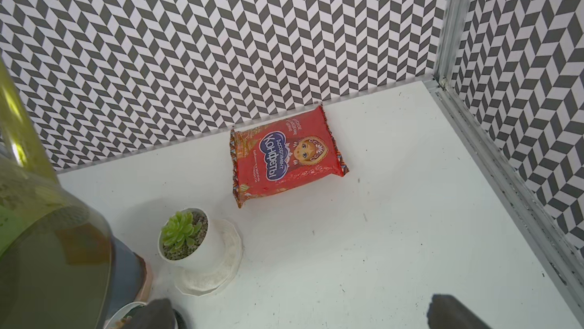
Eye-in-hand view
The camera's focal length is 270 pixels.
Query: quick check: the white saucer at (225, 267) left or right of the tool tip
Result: Left
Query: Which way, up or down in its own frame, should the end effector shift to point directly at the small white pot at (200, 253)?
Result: Down
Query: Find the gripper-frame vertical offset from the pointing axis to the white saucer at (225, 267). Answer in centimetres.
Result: Down 29.1 cm
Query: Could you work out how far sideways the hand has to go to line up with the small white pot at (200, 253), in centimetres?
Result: Left 12.6 cm
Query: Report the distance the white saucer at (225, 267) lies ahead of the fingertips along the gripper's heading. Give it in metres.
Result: 0.271 m
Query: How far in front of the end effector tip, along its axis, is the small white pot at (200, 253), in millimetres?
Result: 249 mm
